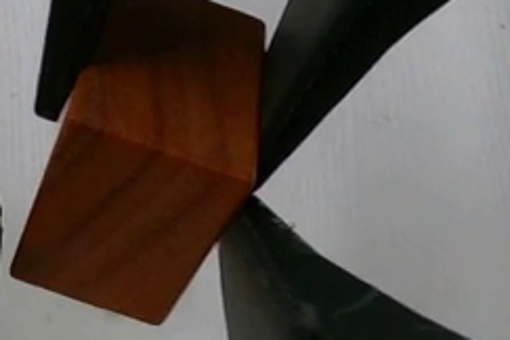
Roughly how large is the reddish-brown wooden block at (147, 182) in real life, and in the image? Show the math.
Physical span ≈ 5.7 cm
Edges: (104, 306), (210, 3)
Span in the image = √((210 - 104)² + (306 - 3)²) = 321 px
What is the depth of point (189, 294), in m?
0.388
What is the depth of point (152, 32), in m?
0.136
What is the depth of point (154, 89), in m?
0.128
